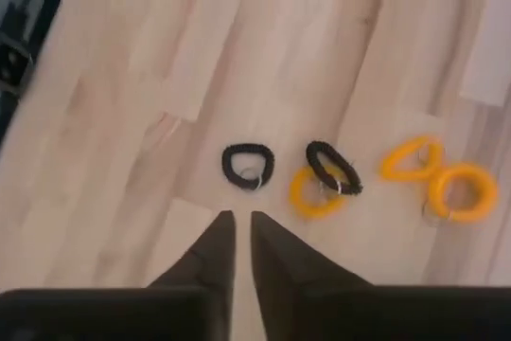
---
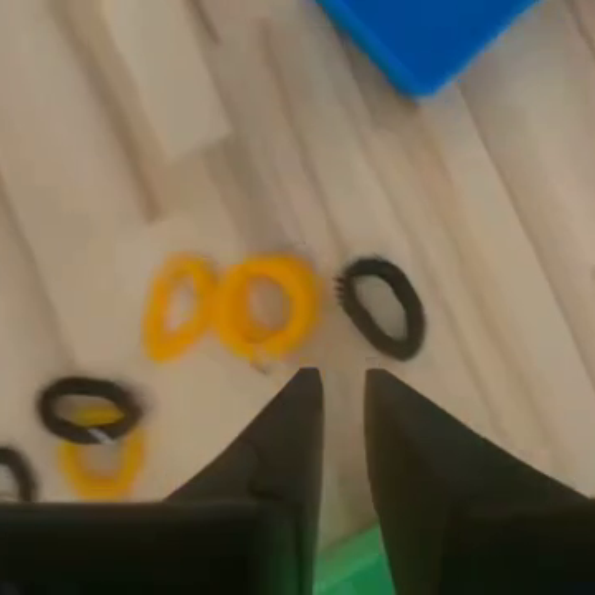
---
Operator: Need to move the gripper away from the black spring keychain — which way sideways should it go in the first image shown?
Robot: Left
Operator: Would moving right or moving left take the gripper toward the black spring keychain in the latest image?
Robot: Right
